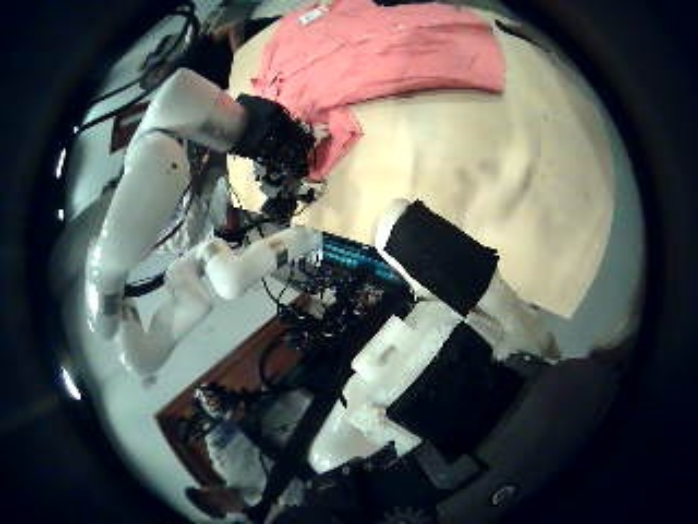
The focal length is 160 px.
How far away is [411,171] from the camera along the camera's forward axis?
266 mm

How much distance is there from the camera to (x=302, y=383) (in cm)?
53.4

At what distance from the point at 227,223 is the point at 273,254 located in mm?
1215

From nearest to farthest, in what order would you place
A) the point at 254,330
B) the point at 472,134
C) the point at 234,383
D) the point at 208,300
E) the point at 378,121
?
1. the point at 472,134
2. the point at 378,121
3. the point at 208,300
4. the point at 234,383
5. the point at 254,330

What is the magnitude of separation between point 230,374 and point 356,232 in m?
1.676

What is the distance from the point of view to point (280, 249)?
416 mm

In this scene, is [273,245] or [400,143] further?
[273,245]

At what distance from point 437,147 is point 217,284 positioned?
50.7 centimetres

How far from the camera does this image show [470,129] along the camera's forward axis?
178mm

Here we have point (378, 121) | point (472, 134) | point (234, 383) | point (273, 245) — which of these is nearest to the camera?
point (472, 134)

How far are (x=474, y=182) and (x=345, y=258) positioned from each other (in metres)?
0.382

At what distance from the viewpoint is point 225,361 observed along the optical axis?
3.750 ft

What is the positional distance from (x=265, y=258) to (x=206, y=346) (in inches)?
63.27

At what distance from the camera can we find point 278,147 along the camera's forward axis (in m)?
0.200

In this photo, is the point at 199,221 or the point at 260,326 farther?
the point at 260,326

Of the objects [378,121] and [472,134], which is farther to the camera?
[378,121]

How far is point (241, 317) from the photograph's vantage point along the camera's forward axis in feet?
5.011

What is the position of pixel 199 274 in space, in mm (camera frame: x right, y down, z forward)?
(-326, 38, 296)

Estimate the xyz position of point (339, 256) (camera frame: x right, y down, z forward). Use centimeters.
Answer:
(-1.3, -0.3, 51.2)

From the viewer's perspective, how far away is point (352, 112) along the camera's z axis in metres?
0.263

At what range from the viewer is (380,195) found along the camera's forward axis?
0.318 metres

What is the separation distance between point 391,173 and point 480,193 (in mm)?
167

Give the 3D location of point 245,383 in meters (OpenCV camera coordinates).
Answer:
(-0.865, 1.111, 1.080)
